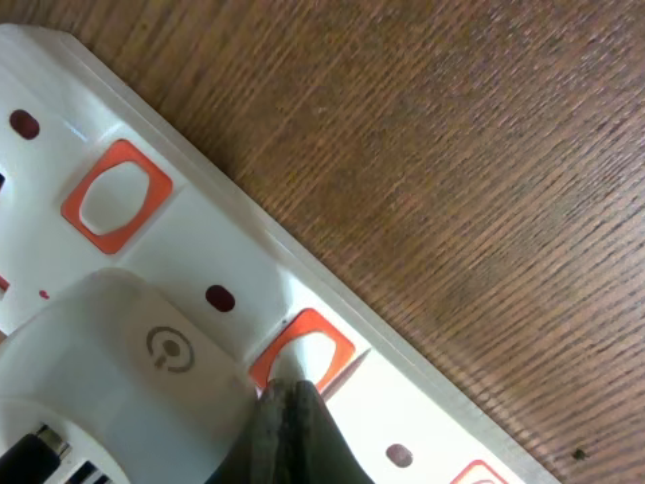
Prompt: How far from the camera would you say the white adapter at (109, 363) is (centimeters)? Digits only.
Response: 7.1

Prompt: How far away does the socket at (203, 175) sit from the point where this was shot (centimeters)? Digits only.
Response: 9.8

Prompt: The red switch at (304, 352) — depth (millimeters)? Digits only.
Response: 97

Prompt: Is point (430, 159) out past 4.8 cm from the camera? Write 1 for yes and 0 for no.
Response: 1

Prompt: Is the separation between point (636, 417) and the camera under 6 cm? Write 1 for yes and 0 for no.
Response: 0

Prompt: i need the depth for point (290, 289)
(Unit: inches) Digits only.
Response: 3.8

